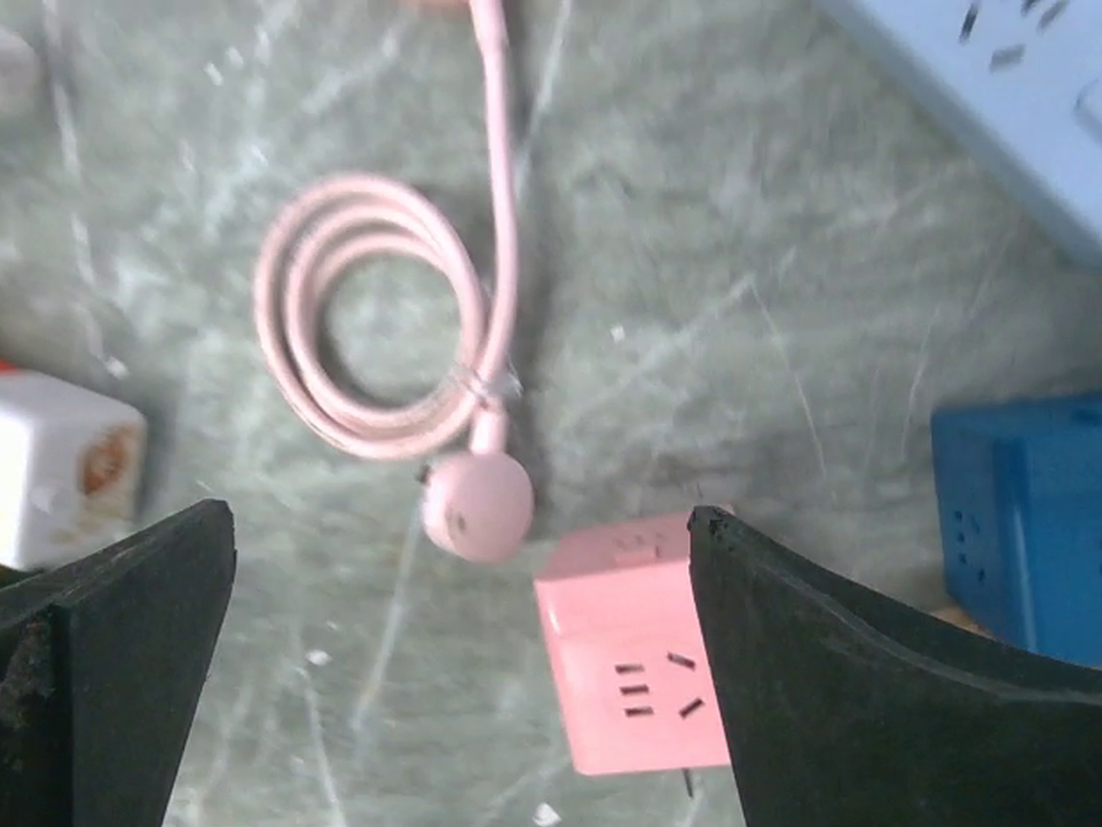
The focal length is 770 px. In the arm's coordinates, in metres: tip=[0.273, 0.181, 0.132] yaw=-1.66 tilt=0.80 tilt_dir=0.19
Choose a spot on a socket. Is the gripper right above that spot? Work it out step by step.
Socket: pixel (1072, 89)
Where the gripper would land: (572, 438)
Offset right in the picture ≈ 0.135 m
Offset up in the picture ≈ 0.099 m
Picture right, in the arm's axes = (cos(yaw), sin(yaw)) = (cos(-1.66), sin(-1.66)) = (-0.089, -0.996)
Picture up, in the arm's axes = (-sin(yaw), cos(yaw)) = (0.996, -0.089)
Move = offset right × picture right + offset up × picture up = 0.135 × (-0.089, -0.996) + 0.099 × (0.996, -0.089) = (0.087, -0.143) m
New position = tip + move = (0.273, 0.181) + (0.087, -0.143) = (0.360, 0.038) m
Length of the move = √(0.087² + (-0.143)²) = 0.167 m
Lined up (within 0.02 m)? 0.167 ≥ 0.02, so no
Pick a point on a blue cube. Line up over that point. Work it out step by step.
Blue cube: pixel (1078, 478)
Where the gripper would land: (572, 438)
Offset right in the picture ≈ 0.130 m
Offset up in the picture ≈ 0.002 m
Picture right, in the arm's axes = (cos(yaw), sin(yaw)) = (cos(-1.66), sin(-1.66)) = (-0.089, -0.996)
Picture up, in the arm's axes = (-sin(yaw), cos(yaw)) = (0.996, -0.089)
Move = offset right × picture right + offset up × picture up = 0.130 × (-0.089, -0.996) + 0.002 × (0.996, -0.089) = (-0.010, -0.130) m
New position = tip + move = (0.273, 0.181) + (-0.010, -0.130) = (0.263, 0.051) m
Length of the move = √((-0.010)² + (-0.130)²) = 0.130 m
Already lined up (within 0.02 m)? 0.130 ≥ 0.02, so no
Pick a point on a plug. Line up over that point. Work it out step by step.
Plug: pixel (621, 634)
Where the gripper would land: (572, 438)
Offset right in the picture ≈ 0.024 m
Offset up in the picture ≈ -0.047 m
Picture right, in the arm's axes = (cos(yaw), sin(yaw)) = (cos(-1.66), sin(-1.66)) = (-0.089, -0.996)
Picture up, in the arm's axes = (-sin(yaw), cos(yaw)) = (0.996, -0.089)
Move = offset right × picture right + offset up × picture up = 0.024 × (-0.089, -0.996) + (-0.047) × (0.996, -0.089) = (-0.049, -0.020) m
New position = tip + move = (0.273, 0.181) + (-0.049, -0.020) = (0.224, 0.161) m
Length of the move = √((-0.049)² + (-0.020)²) = 0.053 m
Already lined up (within 0.02 m)? 0.053 ≥ 0.02, so no
